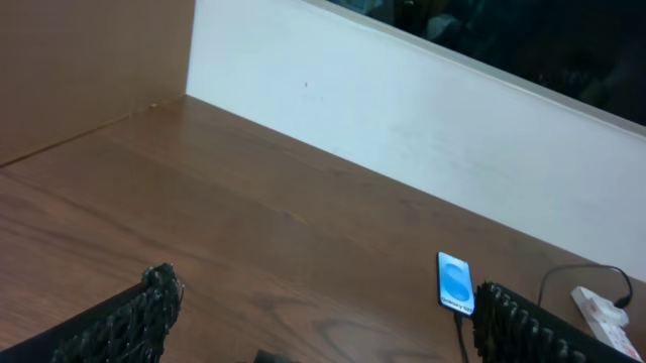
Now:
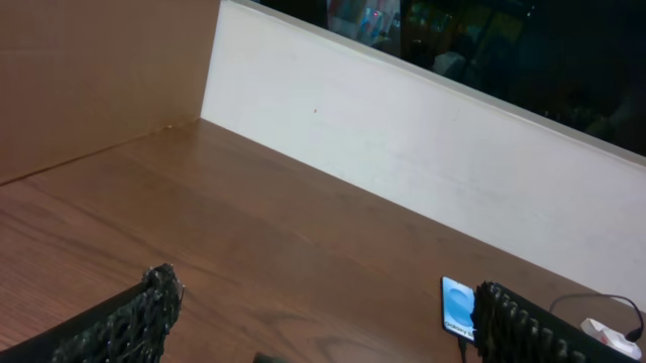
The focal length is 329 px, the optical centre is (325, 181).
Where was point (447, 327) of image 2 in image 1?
[443, 302]
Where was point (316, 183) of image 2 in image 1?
[309, 160]
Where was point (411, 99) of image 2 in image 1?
[406, 70]
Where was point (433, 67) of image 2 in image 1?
[426, 31]
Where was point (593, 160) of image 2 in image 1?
[590, 131]
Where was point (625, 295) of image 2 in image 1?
[615, 265]
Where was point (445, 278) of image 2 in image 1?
[441, 254]
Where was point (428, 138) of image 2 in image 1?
[423, 111]
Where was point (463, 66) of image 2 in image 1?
[459, 30]
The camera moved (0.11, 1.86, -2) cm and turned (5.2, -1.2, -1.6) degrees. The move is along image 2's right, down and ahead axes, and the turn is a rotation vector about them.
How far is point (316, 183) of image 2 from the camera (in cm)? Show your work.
Match in image 1: (309, 160)
Lens distortion: small
Corrected for the turn = (309, 160) rotated by (-5.2, 1.2, 1.6) degrees = (316, 190)
Shift in y = 190 - 183 = 7 px, too small to triangulate
Depth by eye: about 92.5 cm
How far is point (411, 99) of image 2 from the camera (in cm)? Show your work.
Match in image 1: (406, 70)
Lens distortion: small
Corrected for the turn = (406, 70) rotated by (-5.2, 1.2, 1.6) degrees = (414, 104)
Shift in y = 104 - 99 = 5 px, too small to triangulate
Depth by eye: about 86.4 cm
